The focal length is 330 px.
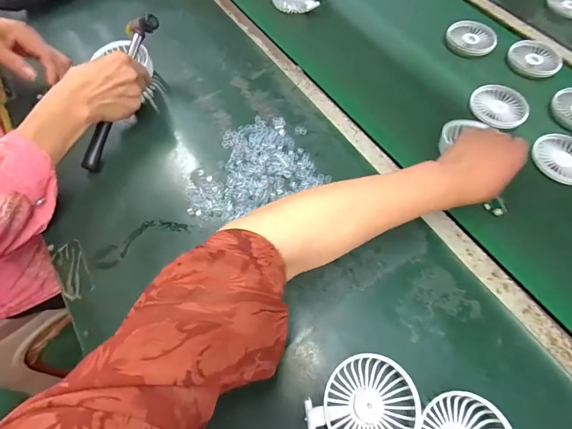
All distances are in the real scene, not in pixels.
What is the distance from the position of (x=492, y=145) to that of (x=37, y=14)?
798mm

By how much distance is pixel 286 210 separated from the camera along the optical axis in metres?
0.289

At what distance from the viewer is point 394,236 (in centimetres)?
41.4

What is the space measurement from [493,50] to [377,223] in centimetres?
49.4

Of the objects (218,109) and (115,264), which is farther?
(218,109)

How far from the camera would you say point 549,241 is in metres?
0.534

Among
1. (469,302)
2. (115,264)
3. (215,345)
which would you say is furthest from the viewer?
(115,264)

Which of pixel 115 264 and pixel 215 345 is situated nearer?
pixel 215 345

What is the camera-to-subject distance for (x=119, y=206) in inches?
18.09

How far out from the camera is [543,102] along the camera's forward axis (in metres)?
0.520

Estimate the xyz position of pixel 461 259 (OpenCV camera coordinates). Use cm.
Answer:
(21.6, 5.5, 39.5)

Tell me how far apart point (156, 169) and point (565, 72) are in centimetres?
69.1

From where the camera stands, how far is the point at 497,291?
37.9 cm

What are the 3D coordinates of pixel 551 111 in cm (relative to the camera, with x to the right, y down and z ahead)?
(43.0, -16.7, 50.6)

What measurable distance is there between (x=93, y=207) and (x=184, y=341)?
339mm

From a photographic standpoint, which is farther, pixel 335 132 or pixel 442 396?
pixel 335 132

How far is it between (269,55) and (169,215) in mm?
332

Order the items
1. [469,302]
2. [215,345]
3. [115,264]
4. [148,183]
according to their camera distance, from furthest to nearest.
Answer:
[148,183] > [115,264] > [469,302] > [215,345]

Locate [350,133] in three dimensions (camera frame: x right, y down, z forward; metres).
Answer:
(0.099, -0.123, 0.499)

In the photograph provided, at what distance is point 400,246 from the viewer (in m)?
0.411

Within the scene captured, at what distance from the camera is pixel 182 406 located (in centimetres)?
18.1

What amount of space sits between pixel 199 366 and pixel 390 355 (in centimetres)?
23.5

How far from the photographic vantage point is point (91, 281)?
0.410 meters
